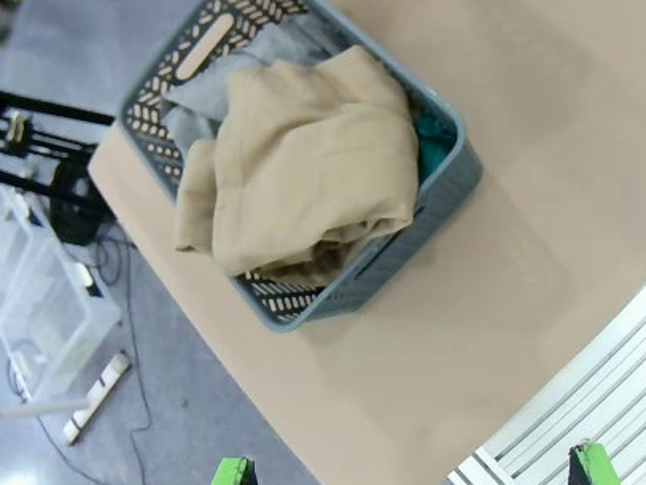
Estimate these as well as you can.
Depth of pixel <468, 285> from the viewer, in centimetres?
51.2

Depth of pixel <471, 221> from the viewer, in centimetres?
51.5

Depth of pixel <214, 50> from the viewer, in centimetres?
57.6

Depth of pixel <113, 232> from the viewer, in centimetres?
162.6

